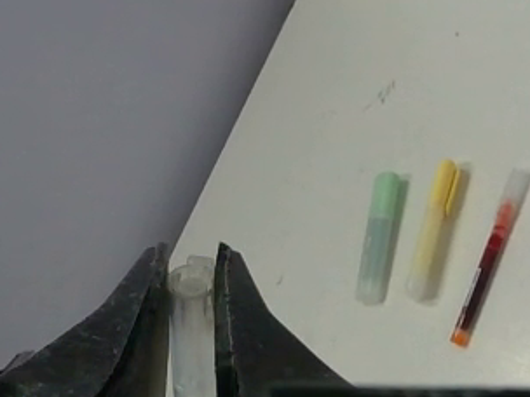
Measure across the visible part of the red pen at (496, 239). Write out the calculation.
True size ≈ 14.3 cm
Edge pixels: (457, 345), (523, 169)
Size in pixels = sqrt((523 - 457)^2 + (345 - 169)^2) = 188 px
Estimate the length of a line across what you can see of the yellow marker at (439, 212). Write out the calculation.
True size ≈ 11.5 cm
Edge pixels: (417, 300), (452, 163)
Size in pixels = sqrt((452 - 417)^2 + (300 - 163)^2) = 141 px
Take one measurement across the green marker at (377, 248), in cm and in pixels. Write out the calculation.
True size ≈ 11.7 cm
Edge pixels: (369, 304), (388, 173)
Size in pixels = sqrt((388 - 369)^2 + (304 - 173)^2) = 132 px
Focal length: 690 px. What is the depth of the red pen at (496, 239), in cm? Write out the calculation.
Depth = focal length * true size / size in pixels = 690 * 14.3 / 188 = 52.5 cm
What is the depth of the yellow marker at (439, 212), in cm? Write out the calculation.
Depth = focal length * true size / size in pixels = 690 * 11.5 / 141 = 56.3 cm
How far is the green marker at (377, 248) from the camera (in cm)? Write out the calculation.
Depth = focal length * true size / size in pixels = 690 * 11.7 / 132 = 61.2 cm
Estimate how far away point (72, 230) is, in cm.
84.5
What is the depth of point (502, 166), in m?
0.54
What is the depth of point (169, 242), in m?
0.91
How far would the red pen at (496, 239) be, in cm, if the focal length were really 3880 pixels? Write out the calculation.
Depth = focal length * true size / size in pixels = 3880 * 14.3 / 188 = 295.1 cm
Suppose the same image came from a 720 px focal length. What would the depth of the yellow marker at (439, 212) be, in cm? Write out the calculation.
Depth = focal length * true size / size in pixels = 720 * 11.5 / 141 = 58.7 cm
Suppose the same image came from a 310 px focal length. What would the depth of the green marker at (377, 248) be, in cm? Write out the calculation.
Depth = focal length * true size / size in pixels = 310 * 11.7 / 132 = 27.5 cm
